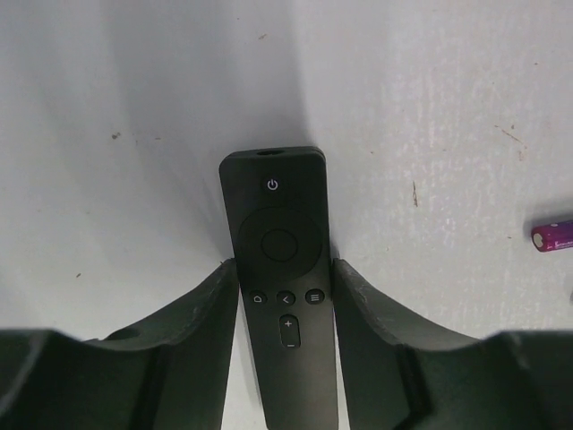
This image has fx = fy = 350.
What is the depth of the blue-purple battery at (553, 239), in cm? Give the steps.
True size: about 1.0 cm
Endpoints: (550, 223), (555, 249)
Size in pixels = sqrt((555 - 550)^2 + (249 - 223)^2) = 26 px
Depth = focal length * true size / size in pixels = 350 * 1.0 / 26 = 13.5 cm
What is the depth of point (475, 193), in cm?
13.3
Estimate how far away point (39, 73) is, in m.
0.119
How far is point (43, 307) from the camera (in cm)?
16.4
